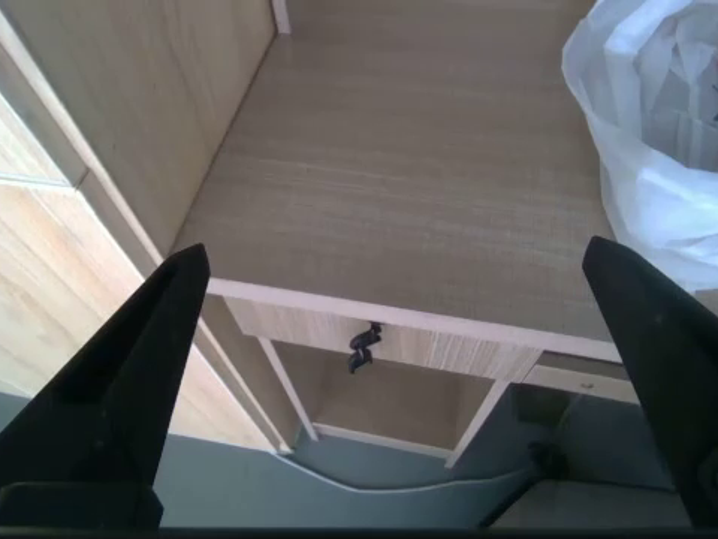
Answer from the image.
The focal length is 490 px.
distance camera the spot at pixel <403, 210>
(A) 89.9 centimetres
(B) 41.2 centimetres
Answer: B
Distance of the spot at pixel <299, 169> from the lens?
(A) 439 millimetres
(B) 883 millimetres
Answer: A
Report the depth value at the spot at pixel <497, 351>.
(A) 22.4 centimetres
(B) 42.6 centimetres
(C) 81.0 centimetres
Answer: B
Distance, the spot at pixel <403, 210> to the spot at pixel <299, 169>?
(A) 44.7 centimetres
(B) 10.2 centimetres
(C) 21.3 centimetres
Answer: B
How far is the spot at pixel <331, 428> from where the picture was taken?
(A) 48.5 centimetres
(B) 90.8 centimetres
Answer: B
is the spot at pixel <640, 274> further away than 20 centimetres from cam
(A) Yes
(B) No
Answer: B
